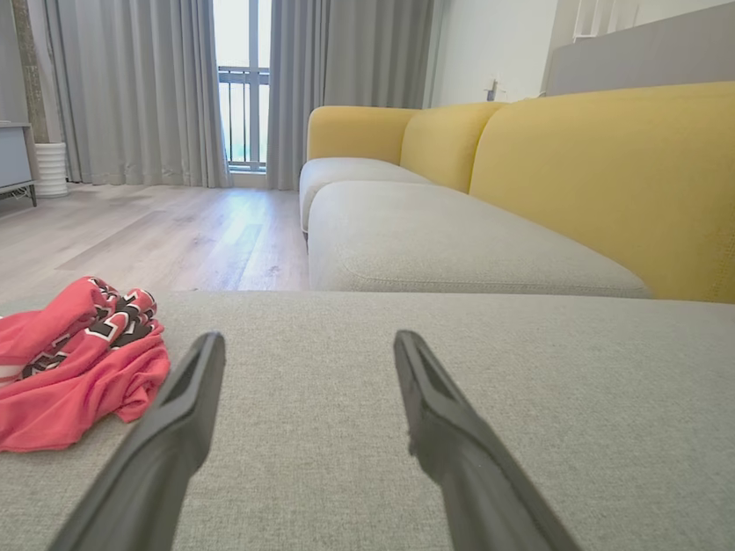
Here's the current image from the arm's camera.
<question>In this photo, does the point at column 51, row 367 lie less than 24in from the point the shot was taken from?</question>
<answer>Yep</answer>
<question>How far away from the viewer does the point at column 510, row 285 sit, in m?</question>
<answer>About 0.732m</answer>
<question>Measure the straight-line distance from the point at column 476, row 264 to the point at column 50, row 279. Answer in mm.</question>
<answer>About 1477mm</answer>
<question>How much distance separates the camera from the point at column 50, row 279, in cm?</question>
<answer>About 141.1cm</answer>
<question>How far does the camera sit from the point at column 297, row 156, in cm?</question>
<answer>About 369.1cm</answer>
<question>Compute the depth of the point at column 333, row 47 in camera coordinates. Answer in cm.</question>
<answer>About 350.2cm</answer>
